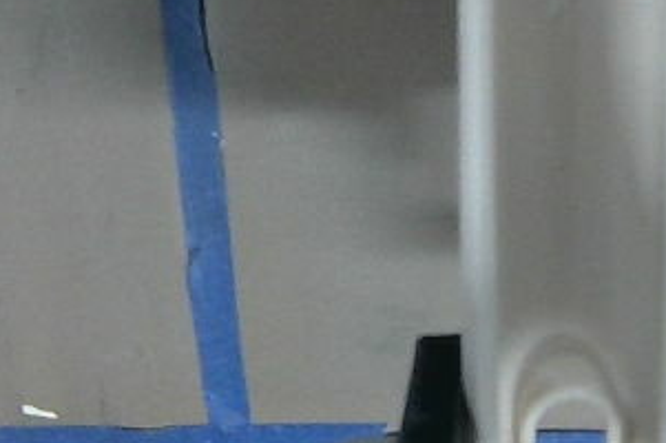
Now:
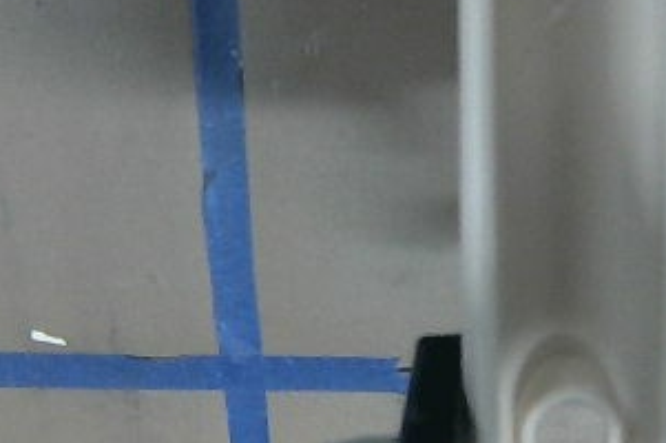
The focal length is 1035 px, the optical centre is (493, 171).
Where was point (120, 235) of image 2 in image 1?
[107, 311]
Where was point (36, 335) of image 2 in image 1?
[27, 409]
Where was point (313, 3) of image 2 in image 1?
[291, 83]
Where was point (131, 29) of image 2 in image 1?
[112, 113]
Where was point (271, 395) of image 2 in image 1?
out of view
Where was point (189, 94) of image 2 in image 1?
[171, 173]
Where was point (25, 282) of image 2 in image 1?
[15, 358]
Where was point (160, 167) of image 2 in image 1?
[145, 244]
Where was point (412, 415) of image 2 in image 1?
on the gripper
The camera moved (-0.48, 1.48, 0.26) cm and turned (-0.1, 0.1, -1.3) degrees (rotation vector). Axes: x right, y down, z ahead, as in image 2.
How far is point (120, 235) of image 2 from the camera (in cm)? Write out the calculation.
Same point in image 1: (107, 311)
Lens distortion: small
With the camera's turn undone = (107, 311) rotated by (0.1, -0.1, 1.3) degrees = (102, 300)
Shift in y = 300 - 235 = 65 px
Pixels from centre = 300 - 171 = 129 px
Depth = (focal length * move down - pixels from centre * move ahead) / shift = (1035 * 1.48 - 129 * 0.26) / 65 = (1531.8 - 33.54) / 65 = 1498.26 / 65 = 23.1 cm
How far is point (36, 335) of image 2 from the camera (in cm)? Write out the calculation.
Same point in image 1: (27, 409)
Lens distortion: small
With the camera's turn undone = (27, 409) rotated by (0.1, -0.1, 1.3) degrees = (20, 397)
Shift in y = 397 - 335 = 62 px
Pixels from centre = 397 - 171 = 226 px
Depth = (focal length * move down - pixels from centre * move ahead) / shift = (1035 * 1.48 - 226 * 0.26) / 62 = (1531.8 - 58.76) / 62 = 1473.04 / 62 = 23.8 cm
